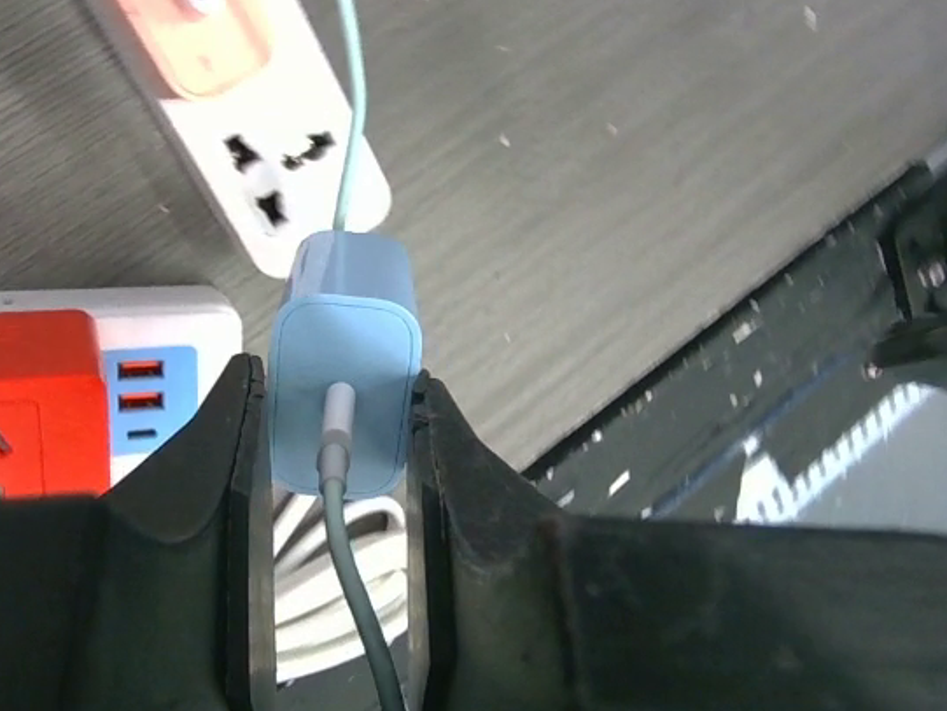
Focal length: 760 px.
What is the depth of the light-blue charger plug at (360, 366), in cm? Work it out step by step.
True size ≈ 2.7 cm
Endpoints: (270, 356), (417, 373)
Apparent size = √((417 - 270)² + (373 - 356)²) = 148 px
Distance from the camera = focal length × true size / apparent size = 760 × 2.7 / 148 = 13.9 cm
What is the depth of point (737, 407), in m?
0.365
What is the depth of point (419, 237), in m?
0.281
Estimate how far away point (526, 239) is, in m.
0.299
